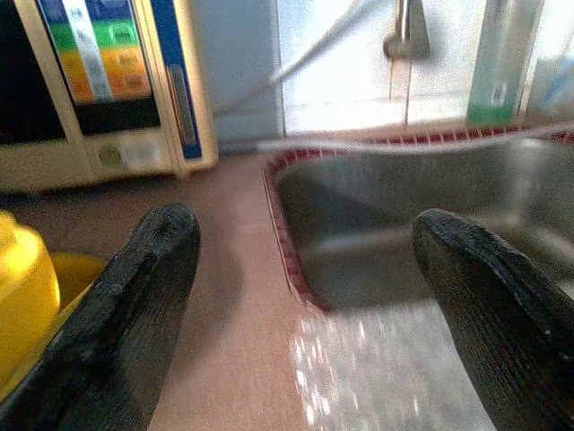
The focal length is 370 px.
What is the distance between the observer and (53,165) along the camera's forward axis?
335mm

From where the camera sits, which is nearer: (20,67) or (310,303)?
(310,303)

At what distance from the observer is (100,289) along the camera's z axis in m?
0.065

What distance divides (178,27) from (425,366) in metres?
0.317

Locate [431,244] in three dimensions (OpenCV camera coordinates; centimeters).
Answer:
(3.8, 0.7, 9.5)

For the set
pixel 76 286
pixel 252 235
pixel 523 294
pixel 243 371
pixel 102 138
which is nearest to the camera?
pixel 523 294

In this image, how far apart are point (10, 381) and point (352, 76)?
49.2 centimetres

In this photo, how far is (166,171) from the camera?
36.8cm

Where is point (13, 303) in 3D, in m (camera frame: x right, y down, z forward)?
(-0.117, 0.037, 0.152)

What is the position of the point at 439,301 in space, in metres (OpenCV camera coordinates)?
(0.039, 0.022, 0.093)

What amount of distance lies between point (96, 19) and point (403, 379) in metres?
0.339

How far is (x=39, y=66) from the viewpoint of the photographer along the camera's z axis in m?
0.298

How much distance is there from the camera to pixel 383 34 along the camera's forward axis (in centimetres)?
48.9

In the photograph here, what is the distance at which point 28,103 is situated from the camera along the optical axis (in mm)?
308

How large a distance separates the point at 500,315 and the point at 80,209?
361 millimetres

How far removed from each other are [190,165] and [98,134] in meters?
0.088

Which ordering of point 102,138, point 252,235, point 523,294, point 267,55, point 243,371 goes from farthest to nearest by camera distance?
point 267,55 → point 102,138 → point 252,235 → point 243,371 → point 523,294

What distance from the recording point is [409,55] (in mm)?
455

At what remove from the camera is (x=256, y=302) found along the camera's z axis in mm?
225

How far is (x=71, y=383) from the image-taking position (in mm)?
52

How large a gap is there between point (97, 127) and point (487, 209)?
1.694ft

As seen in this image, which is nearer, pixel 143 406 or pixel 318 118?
pixel 143 406

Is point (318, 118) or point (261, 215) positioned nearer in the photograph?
point (261, 215)
